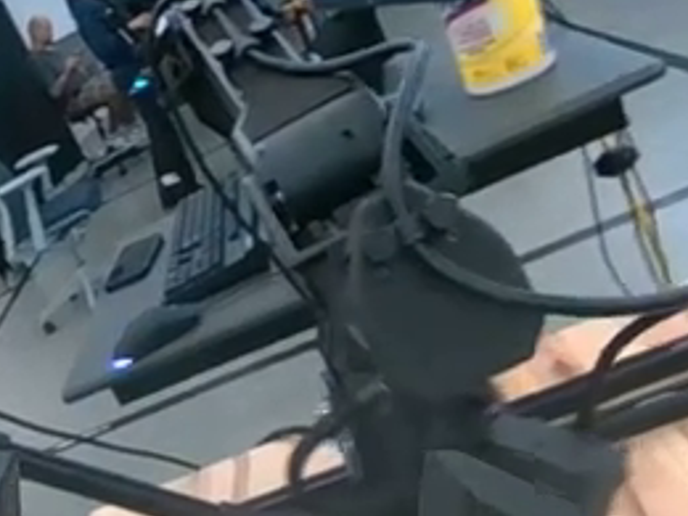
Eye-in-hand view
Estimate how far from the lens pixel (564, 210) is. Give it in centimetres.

Looks like 318.3cm.

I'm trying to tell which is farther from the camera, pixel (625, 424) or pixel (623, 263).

My answer is pixel (623, 263).

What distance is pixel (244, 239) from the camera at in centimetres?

It's roughly 119.3cm from the lens.

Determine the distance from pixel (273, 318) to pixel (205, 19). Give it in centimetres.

Around 56.8cm.

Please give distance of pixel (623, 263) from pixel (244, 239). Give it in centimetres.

My estimate is 179.7cm.

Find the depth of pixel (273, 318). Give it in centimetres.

Looks like 104.6cm.

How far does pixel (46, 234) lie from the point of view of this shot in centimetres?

456.5cm from the camera.

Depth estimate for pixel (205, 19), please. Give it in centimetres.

Depth: 52.1cm.

